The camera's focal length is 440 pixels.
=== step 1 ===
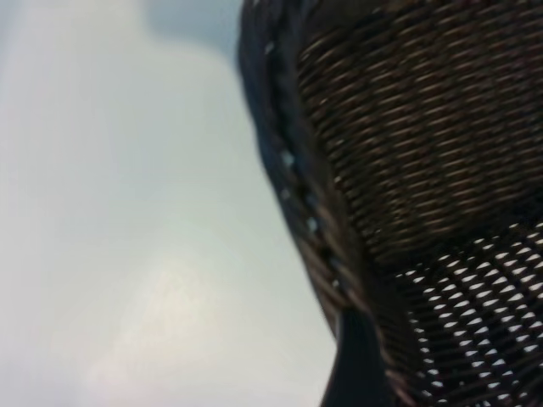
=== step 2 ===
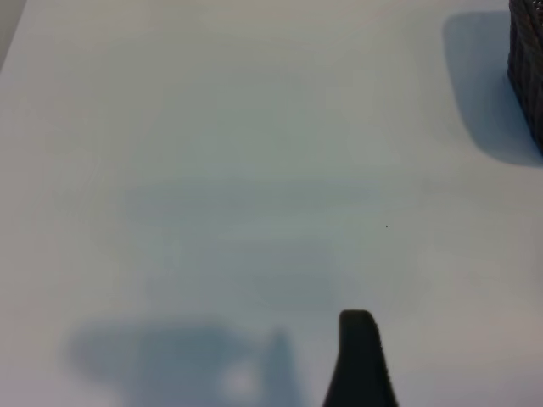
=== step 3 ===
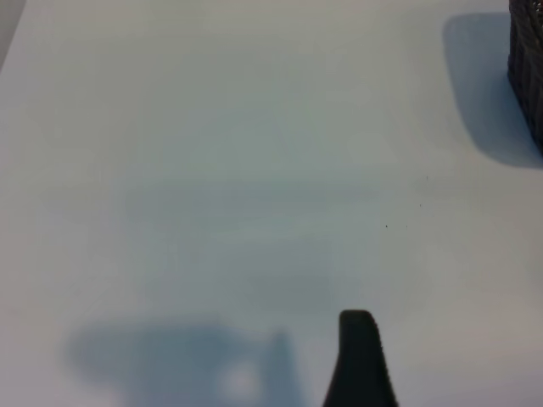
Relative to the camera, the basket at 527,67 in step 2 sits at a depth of 29.9 cm.
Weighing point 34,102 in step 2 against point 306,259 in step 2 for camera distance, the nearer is point 306,259 in step 2.
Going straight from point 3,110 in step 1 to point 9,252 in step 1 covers 6.7 cm.
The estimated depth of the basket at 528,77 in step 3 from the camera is 30.2 cm.
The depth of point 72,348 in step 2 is 24.4 cm.
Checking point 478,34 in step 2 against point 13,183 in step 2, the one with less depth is point 13,183 in step 2.
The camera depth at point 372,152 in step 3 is 31.2 cm.
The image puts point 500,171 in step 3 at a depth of 30.2 cm.
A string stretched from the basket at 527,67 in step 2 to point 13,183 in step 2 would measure 35.8 cm.
